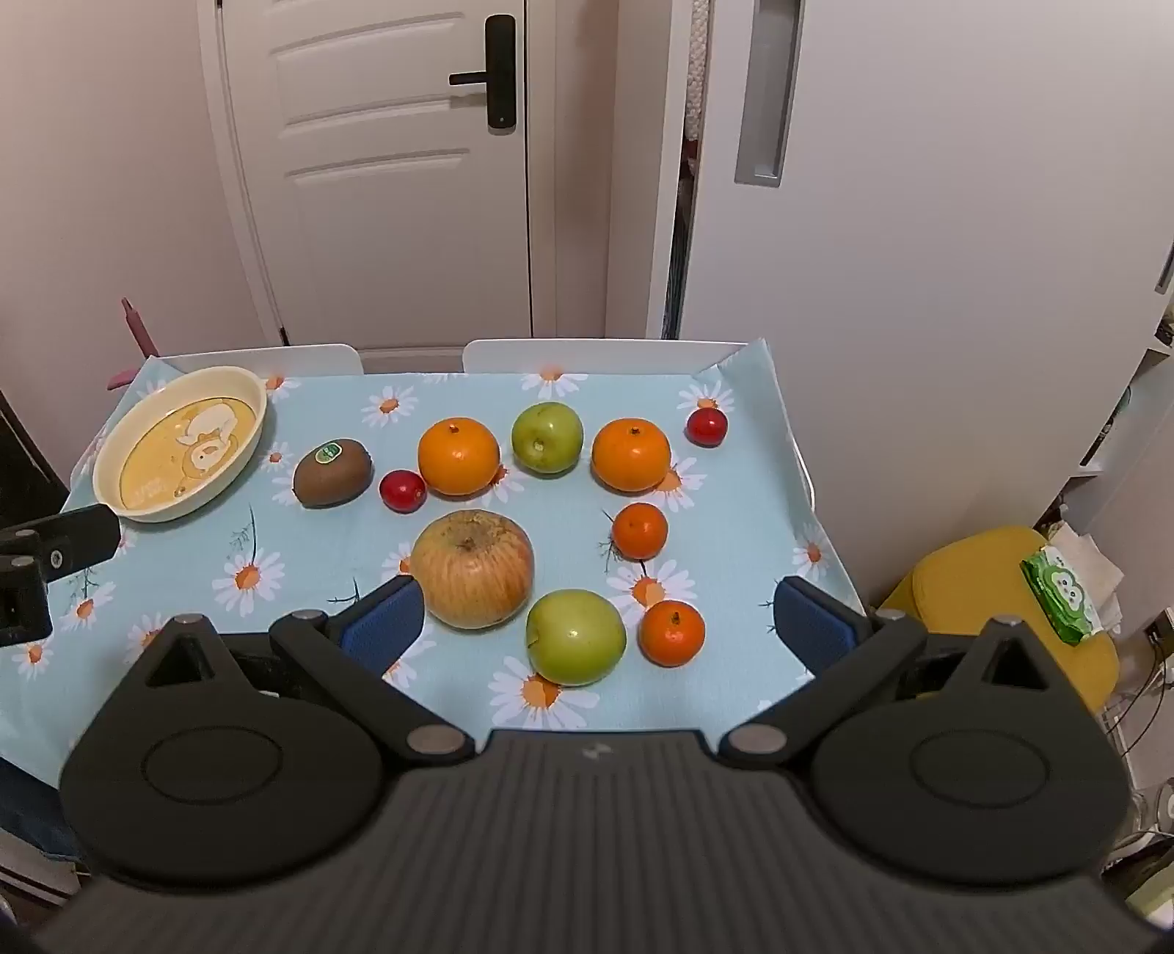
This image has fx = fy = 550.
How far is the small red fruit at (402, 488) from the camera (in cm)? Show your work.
Physical size: about 3.2 cm
Edges: (396, 470), (410, 512)
Apparent size = sqrt((410 - 396)^2 + (512 - 470)^2) = 44 px
Distance from the camera = focal length * physical size / apparent size = 550 * 3.2 / 44 = 40.0 cm
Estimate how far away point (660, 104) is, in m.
0.42
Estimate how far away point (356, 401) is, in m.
0.48
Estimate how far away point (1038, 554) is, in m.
0.71
